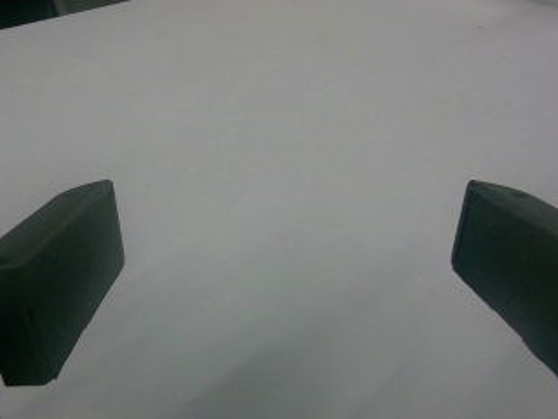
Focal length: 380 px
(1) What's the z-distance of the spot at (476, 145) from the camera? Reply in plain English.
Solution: The spot at (476, 145) sits about 8.4 in away.
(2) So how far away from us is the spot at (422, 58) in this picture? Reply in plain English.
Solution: Around 11.6 in.
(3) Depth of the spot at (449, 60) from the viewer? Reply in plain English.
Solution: About 11.5 in from the camera.
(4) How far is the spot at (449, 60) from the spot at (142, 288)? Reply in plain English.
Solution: Looks like 10.9 in.
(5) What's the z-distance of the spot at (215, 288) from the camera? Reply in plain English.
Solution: 5.6 in or so.
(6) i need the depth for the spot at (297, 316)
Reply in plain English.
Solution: Close to 5.4 in.
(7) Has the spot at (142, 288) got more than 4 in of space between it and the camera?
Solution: yes
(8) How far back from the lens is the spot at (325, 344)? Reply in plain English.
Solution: It's roughly 5.1 in from the lens.
